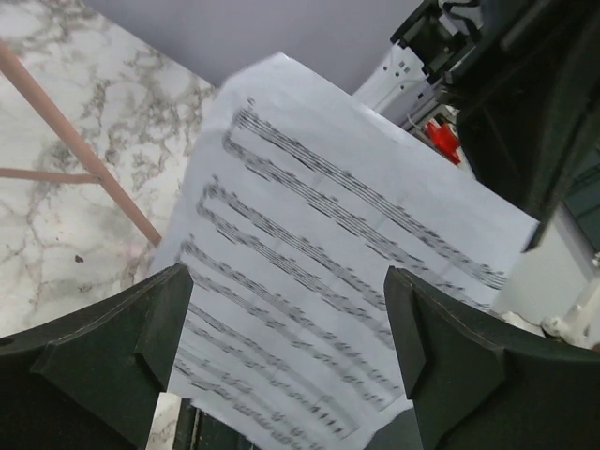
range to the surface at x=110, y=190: 340mm
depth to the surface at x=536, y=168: 179mm
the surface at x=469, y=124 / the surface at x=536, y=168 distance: 50mm
